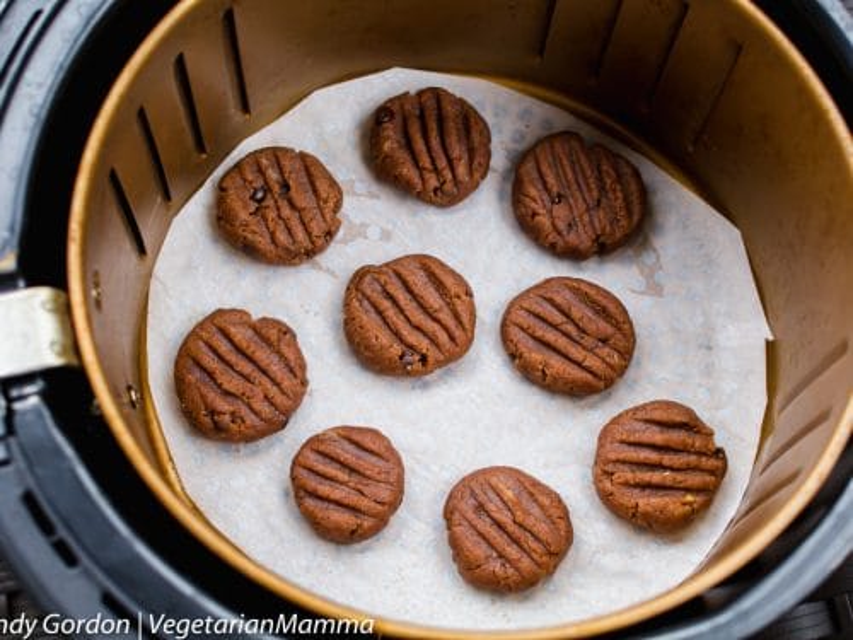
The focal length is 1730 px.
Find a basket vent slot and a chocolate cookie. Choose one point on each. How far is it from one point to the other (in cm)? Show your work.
Basket vent slot: at (717, 98), depth ≈ 51.7 cm
Chocolate cookie: at (568, 337), depth ≈ 51.5 cm
Difference across the image ≈ 8.4 cm
Depth difference = 51.7 - 51.5 = 0.2 cm
Straight-line distance = √(difference across the image² + depth difference²) = √(8.4² + 0.2²) = 8.4 cm
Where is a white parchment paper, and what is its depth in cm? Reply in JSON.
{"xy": [470, 393], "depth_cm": 51.2}
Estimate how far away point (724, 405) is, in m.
0.514
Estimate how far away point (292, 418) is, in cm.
50.5
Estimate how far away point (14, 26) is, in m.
0.460
